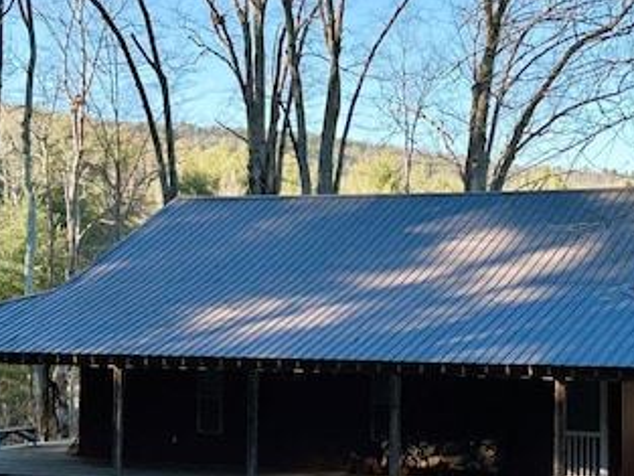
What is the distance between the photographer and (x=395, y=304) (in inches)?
707

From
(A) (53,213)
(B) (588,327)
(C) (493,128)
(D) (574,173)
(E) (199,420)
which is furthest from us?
(A) (53,213)

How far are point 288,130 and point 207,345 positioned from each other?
17393mm

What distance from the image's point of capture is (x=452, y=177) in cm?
7512

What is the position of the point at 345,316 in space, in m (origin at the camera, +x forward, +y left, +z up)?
(17.73, -0.42, -1.15)

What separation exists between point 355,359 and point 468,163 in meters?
17.4

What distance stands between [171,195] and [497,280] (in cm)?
1696

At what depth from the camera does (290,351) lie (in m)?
16.6

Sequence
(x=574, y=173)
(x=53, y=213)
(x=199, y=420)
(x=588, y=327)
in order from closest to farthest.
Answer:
(x=574, y=173), (x=588, y=327), (x=199, y=420), (x=53, y=213)

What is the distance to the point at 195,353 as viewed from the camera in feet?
55.8

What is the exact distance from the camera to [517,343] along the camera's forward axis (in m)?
15.7

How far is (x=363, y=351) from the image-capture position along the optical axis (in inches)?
638

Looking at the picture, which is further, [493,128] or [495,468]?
[493,128]

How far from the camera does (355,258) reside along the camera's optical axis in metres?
20.2

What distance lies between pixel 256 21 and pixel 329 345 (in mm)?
18957

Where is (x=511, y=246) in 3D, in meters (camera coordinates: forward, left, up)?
(19.41, -3.12, -0.13)

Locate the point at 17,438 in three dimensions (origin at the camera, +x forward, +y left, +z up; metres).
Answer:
(29.22, 7.06, -4.74)

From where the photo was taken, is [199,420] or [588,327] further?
[199,420]

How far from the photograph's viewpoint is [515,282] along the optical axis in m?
18.1

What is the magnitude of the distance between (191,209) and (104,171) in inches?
800

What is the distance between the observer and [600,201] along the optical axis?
20030 mm

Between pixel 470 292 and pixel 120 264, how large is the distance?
275 inches

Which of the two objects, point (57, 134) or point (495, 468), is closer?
point (495, 468)
